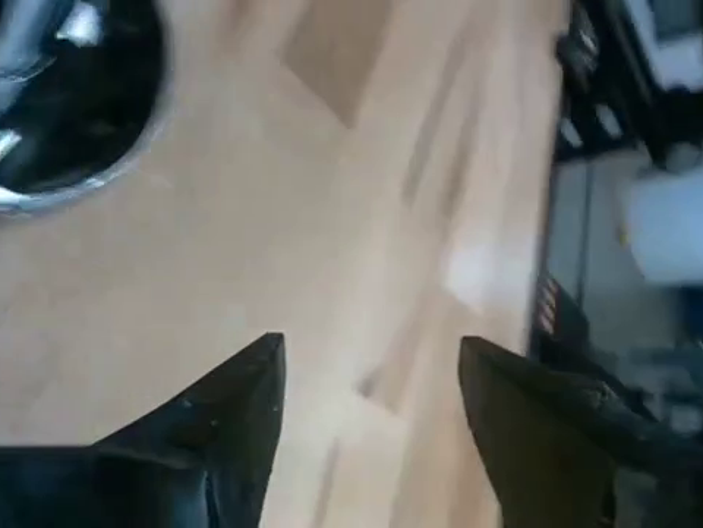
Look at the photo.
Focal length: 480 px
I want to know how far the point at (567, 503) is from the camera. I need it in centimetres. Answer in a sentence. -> Along the camera's viewing axis, the point at (567, 503) is 6.6 centimetres out.
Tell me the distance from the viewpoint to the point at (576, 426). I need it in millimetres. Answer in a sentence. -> The distance from the camera to the point at (576, 426) is 64 millimetres.
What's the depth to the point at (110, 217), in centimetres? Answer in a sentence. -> The point at (110, 217) has a depth from the camera of 11.9 centimetres.
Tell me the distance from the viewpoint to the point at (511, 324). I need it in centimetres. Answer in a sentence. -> The point at (511, 324) sits 27.0 centimetres from the camera.
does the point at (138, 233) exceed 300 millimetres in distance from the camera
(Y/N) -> N
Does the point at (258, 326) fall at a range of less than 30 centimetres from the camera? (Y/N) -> Y
